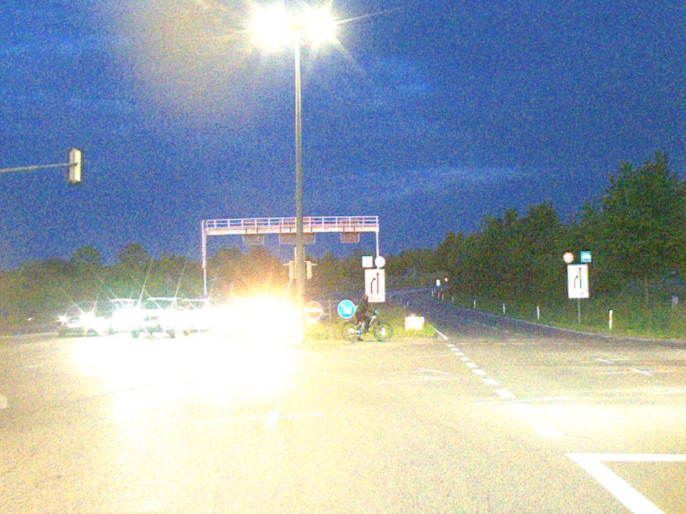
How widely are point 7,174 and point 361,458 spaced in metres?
33.3

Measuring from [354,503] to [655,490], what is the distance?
2550mm

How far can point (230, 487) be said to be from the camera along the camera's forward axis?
390 inches

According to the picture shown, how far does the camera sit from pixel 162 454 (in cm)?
1180

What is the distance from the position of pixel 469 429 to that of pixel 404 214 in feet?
193

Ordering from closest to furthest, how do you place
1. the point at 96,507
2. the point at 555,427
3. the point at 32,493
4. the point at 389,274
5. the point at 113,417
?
the point at 96,507 → the point at 32,493 → the point at 555,427 → the point at 113,417 → the point at 389,274

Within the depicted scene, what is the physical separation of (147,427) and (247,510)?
20.3 ft

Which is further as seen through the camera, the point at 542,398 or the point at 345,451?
the point at 542,398

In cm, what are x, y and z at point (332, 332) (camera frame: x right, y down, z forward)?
(-43, 298, 4717)

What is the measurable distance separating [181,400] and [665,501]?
11.1 metres

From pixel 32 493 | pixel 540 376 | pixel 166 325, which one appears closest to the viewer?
pixel 32 493

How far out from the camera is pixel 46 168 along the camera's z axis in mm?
42412

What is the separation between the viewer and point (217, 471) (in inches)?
425

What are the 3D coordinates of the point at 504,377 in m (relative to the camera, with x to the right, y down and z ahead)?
(3.43, 2.45, 24.22)

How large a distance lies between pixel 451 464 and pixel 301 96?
3238 cm

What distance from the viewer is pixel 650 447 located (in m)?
12.2

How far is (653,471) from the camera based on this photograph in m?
10.5

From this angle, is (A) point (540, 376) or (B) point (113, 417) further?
(A) point (540, 376)

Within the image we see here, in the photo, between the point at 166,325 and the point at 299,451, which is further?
the point at 166,325

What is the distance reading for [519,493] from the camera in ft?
30.3

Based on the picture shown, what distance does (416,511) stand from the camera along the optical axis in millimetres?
8530

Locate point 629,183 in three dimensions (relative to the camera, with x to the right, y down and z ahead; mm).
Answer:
(17415, -4280, 68777)

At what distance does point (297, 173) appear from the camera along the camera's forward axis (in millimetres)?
42168
